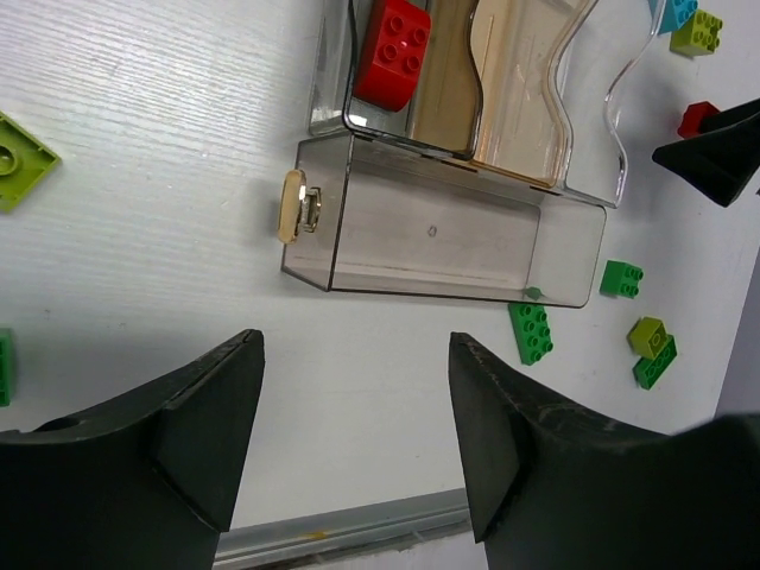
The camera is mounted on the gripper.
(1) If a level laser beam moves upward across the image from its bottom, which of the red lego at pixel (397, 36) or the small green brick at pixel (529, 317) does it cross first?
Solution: the small green brick
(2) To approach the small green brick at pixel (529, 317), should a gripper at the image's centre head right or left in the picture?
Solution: right
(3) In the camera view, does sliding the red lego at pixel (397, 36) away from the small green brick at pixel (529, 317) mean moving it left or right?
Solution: left
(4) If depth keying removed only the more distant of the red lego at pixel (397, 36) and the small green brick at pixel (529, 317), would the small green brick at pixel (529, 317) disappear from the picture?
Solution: yes
